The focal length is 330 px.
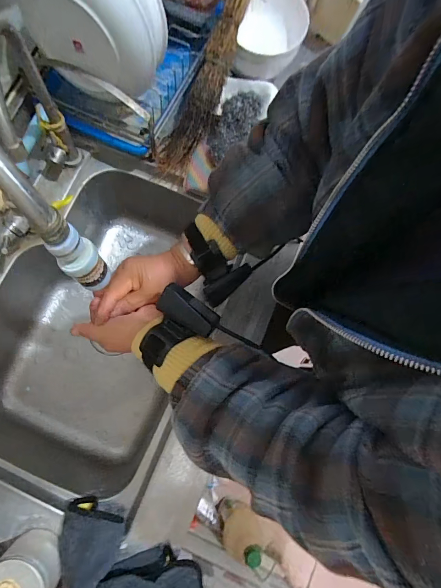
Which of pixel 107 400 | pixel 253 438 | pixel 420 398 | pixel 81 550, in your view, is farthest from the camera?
pixel 107 400

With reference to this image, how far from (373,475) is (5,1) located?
722 mm

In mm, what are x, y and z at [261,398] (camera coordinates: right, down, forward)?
(32, 95, 301)

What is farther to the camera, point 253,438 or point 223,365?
point 223,365

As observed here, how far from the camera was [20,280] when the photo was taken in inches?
26.03

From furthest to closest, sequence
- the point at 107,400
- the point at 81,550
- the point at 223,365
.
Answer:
the point at 107,400 → the point at 81,550 → the point at 223,365

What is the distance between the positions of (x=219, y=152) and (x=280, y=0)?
30.5cm

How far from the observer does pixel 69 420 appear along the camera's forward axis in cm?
66.0

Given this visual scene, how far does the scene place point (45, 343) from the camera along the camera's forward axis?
2.257 ft

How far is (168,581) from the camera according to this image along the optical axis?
1.416ft

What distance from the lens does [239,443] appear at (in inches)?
11.25

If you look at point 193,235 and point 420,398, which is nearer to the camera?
point 420,398

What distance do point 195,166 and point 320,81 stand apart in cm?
32.2

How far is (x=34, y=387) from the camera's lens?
0.66 m

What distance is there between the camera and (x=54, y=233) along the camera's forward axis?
285 millimetres

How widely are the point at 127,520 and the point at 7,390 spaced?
38.7cm

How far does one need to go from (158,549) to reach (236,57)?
0.79 metres

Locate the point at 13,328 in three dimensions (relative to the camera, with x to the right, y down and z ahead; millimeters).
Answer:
(-467, 80, 658)

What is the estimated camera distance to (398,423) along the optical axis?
0.20 metres

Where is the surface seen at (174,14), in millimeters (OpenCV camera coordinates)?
(-95, -510, 632)

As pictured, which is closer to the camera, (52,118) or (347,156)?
(347,156)

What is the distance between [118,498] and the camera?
1.595 feet

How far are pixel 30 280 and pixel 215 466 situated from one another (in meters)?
0.58
